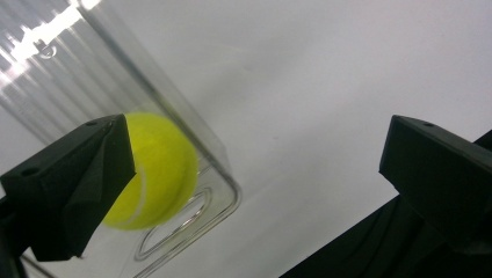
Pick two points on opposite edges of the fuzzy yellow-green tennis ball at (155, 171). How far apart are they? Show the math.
Physical size ≈ 5.8 cm
Edge pixels: (144, 227), (167, 119)
Size in the image = √((167 - 144)² + (227 - 119)²) = 110 px
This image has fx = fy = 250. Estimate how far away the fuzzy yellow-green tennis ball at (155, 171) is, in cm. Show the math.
Depth = focal length × physical size / size in the image = 250 × 5.8 / 110 = 13.2 cm
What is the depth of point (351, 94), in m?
0.193
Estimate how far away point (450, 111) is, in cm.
21.1
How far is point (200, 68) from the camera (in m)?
0.172
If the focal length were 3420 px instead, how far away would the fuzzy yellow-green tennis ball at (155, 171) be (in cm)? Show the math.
Depth = focal length × physical size / size in the image = 3420 × 5.8 / 110 = 180.3 cm
